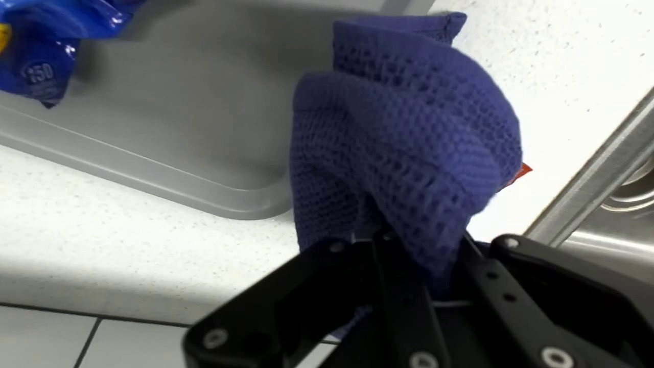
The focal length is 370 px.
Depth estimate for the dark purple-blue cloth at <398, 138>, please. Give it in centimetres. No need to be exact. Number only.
12
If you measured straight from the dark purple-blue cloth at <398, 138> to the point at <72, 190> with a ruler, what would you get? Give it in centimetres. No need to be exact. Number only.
30
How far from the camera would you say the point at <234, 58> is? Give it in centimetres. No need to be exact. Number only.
23
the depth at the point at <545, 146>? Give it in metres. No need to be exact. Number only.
0.29
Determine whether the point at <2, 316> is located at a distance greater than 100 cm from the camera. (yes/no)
No.
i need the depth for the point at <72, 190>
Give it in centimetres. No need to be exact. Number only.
30
